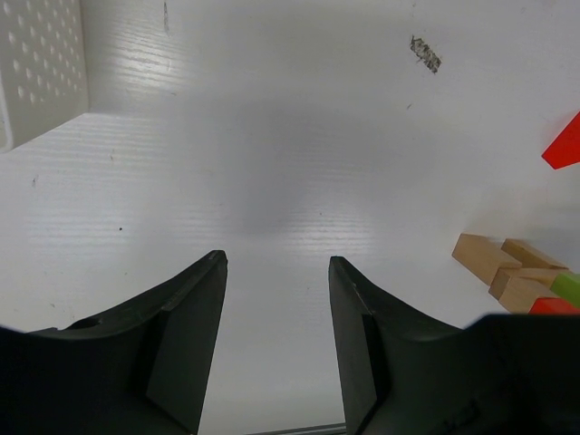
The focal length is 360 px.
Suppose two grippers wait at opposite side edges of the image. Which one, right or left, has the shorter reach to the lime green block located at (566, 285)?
right
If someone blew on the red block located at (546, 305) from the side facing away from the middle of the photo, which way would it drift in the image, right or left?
left
